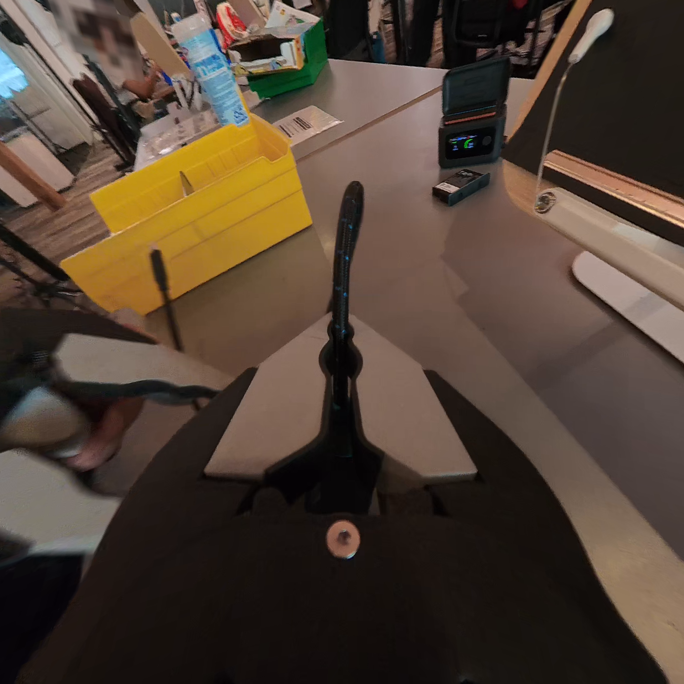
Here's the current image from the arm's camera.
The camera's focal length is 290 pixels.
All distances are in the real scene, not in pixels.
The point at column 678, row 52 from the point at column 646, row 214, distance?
My estimate is 6.8 cm.
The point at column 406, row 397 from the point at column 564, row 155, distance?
My estimate is 19.1 cm.
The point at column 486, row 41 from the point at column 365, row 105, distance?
My estimate is 204.7 cm.
